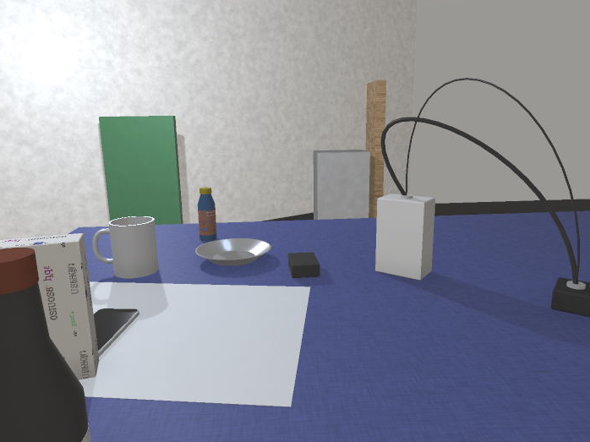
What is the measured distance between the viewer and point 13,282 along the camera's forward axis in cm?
23.1

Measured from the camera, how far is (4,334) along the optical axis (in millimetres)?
233

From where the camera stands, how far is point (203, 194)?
3.605ft

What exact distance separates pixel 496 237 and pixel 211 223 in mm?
726

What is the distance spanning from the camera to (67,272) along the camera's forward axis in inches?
19.47

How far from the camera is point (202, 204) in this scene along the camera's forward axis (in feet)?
3.597

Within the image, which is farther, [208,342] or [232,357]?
[208,342]

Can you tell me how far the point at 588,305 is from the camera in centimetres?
66.5

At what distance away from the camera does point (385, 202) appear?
32.93 inches

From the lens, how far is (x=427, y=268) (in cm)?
84.8

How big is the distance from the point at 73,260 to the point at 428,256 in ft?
2.022

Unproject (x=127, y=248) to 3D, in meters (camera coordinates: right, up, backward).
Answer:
(-0.325, -0.052, -0.847)

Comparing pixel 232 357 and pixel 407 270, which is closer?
pixel 232 357

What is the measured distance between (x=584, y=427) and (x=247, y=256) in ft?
2.226

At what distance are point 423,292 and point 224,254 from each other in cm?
44.6

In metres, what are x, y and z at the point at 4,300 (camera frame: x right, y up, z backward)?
(-0.153, -0.042, -0.231)

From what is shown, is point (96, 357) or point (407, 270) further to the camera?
point (407, 270)
